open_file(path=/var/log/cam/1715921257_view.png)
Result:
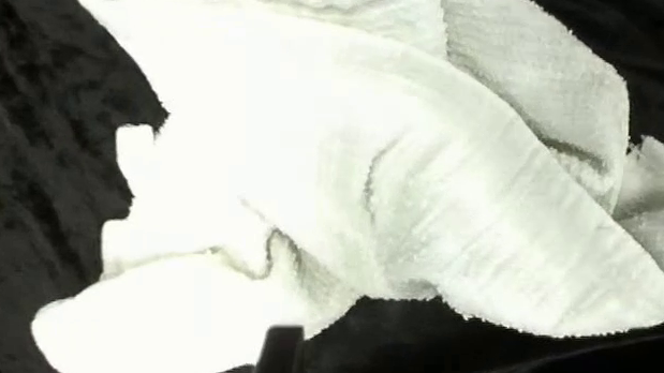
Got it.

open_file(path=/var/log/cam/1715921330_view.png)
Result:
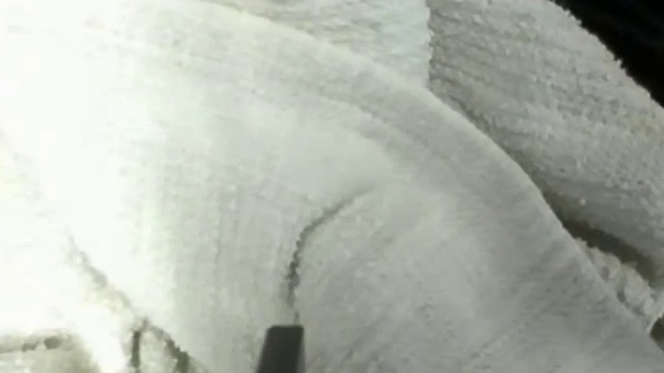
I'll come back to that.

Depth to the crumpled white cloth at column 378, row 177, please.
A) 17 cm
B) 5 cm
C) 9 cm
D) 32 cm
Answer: A
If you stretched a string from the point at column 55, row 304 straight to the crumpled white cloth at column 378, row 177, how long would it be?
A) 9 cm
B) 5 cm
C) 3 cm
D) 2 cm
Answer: A
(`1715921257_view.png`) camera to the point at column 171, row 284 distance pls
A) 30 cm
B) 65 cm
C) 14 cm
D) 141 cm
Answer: A
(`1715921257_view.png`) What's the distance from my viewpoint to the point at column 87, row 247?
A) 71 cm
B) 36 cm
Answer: B
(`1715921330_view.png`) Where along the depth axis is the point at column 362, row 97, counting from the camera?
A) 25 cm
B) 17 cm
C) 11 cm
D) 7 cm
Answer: B
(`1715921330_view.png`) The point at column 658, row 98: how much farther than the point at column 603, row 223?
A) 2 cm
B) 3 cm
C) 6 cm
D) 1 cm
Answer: B
